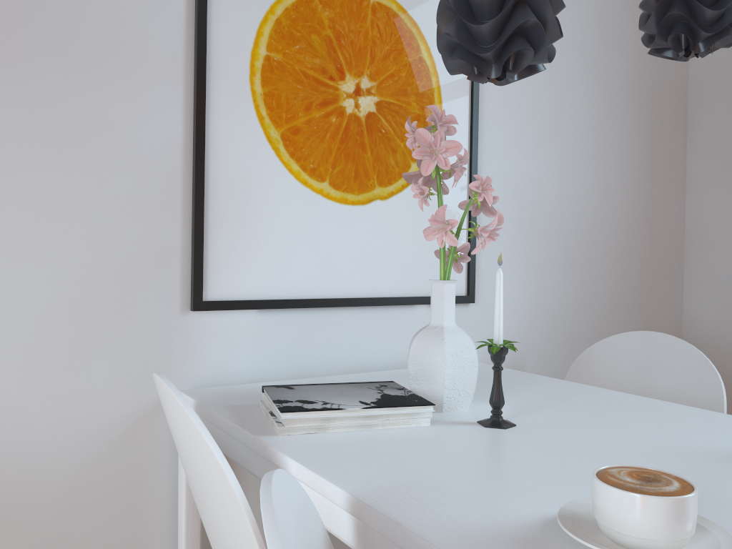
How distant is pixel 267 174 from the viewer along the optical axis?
142 centimetres

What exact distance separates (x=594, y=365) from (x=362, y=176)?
85 centimetres

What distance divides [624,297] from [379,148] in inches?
43.2

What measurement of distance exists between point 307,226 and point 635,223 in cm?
128

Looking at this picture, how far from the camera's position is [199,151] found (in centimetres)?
133

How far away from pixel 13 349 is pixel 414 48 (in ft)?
3.83

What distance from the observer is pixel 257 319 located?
1.43 m

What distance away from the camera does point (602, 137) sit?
6.77 ft

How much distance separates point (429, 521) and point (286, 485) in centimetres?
18

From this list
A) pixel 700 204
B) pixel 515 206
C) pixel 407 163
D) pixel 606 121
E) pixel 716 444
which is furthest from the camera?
pixel 700 204

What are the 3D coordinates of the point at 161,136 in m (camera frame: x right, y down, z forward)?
(-0.38, -0.27, 1.31)

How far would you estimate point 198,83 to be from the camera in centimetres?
133

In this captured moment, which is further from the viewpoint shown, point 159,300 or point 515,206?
point 515,206

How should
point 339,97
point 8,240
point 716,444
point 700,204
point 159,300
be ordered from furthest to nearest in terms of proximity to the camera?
point 700,204, point 339,97, point 159,300, point 8,240, point 716,444

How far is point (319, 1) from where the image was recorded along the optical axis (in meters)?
1.48

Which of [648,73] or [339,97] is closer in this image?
[339,97]

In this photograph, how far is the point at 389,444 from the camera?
0.95 m

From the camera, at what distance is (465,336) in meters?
1.18

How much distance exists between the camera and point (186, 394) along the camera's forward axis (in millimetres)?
1272

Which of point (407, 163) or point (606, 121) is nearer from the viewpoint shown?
point (407, 163)

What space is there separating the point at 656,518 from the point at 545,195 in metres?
1.45

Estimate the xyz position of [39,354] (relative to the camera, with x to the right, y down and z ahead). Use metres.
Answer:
(-0.58, 0.16, 1.19)

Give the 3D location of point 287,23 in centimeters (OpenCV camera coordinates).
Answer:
(-14, -56, 144)
